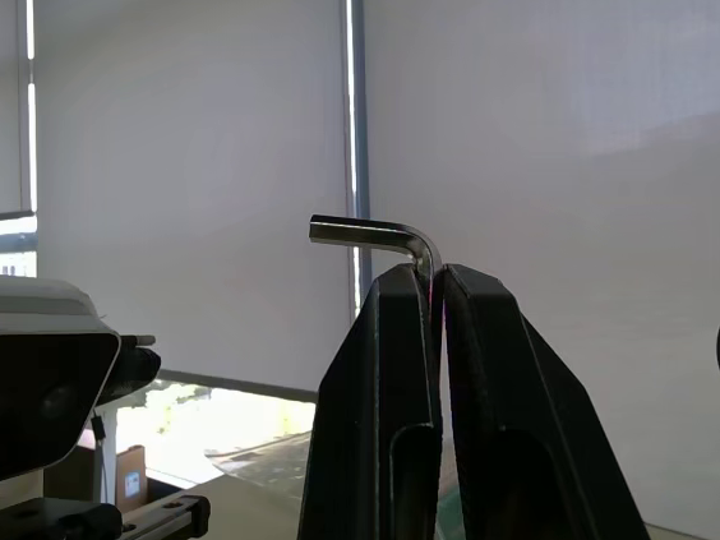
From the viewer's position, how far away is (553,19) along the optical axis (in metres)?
0.627

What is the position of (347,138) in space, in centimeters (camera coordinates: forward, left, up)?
(80.9, 2.0, 21.3)

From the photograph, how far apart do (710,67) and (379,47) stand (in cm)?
44.0

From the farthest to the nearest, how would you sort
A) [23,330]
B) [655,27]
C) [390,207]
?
[390,207] → [655,27] → [23,330]

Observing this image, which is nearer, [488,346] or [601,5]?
[488,346]

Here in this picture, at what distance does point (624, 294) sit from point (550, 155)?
19.5cm

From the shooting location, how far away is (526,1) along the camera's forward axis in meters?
0.644

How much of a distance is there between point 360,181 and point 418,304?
29.28 inches

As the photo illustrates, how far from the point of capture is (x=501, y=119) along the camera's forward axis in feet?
2.220

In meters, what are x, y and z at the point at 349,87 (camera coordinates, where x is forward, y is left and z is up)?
(0.803, 0.018, 0.294)

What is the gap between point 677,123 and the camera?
560mm

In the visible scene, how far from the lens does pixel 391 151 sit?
77.5 centimetres

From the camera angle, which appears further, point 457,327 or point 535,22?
point 535,22

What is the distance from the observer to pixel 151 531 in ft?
0.566

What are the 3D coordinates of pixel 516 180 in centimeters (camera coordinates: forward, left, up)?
(67.0, -20.9, 12.0)

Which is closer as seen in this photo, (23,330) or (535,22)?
(23,330)

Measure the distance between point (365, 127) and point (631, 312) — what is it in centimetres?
46.2

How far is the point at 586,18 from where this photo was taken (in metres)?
0.605

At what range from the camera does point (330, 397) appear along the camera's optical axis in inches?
2.63

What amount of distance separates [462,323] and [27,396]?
11.5 centimetres

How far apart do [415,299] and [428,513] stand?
1.17 inches

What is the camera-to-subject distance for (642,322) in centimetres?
58.3

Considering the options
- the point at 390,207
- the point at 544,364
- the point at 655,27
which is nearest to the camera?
the point at 544,364
